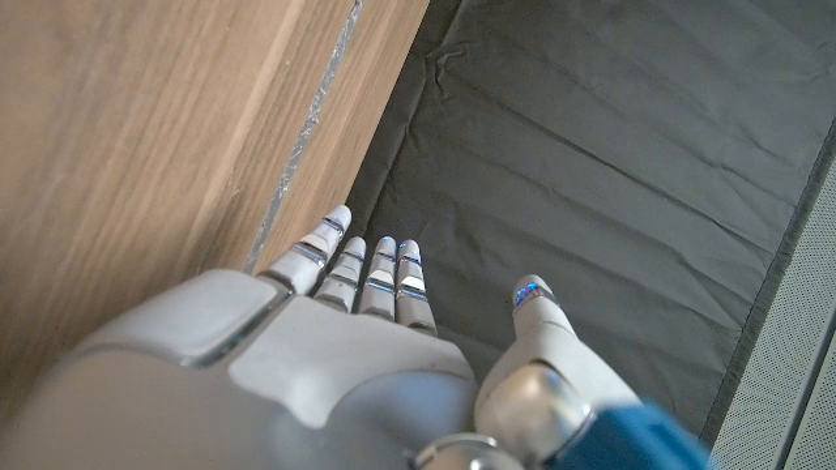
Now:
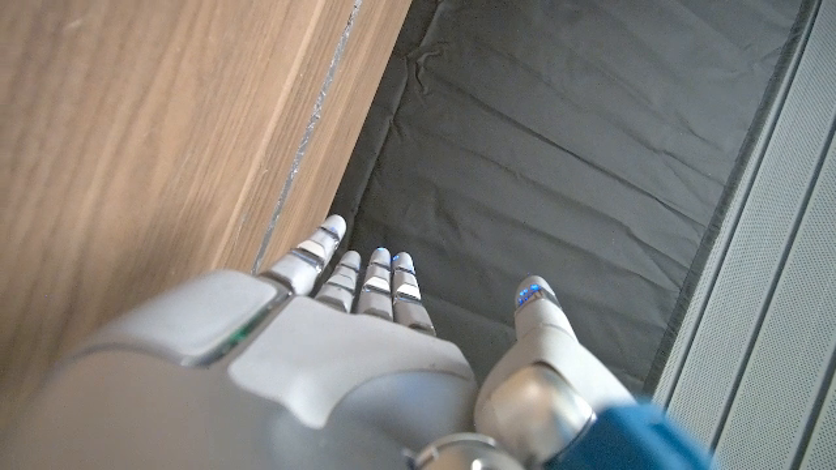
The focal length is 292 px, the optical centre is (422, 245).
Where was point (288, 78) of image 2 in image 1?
[265, 64]
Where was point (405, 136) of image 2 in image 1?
[422, 146]
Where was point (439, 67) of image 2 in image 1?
[462, 69]
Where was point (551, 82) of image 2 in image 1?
[590, 87]
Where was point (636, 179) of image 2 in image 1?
[689, 198]
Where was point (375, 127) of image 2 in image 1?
[388, 135]
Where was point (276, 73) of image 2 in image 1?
[244, 54]
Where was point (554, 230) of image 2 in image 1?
[592, 255]
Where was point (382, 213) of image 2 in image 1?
[393, 233]
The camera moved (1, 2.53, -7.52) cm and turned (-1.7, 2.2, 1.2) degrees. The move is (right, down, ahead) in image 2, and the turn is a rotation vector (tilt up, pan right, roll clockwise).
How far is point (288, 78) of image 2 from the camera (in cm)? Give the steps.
Match in image 1: (265, 64)
Lens distortion: small, but non-square pixels can throw off triangulation
Estimated depth: about 23.9 cm
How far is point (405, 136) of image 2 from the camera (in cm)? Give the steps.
Match in image 1: (422, 146)
Lens distortion: small
With the camera's turn undone = (422, 146) rotated by (1.7, -2.2, -1.2) degrees = (409, 136)
Disparity in x = 409 - 405 = 4 px, too small to triangulate
Estimated depth: about 58.6 cm
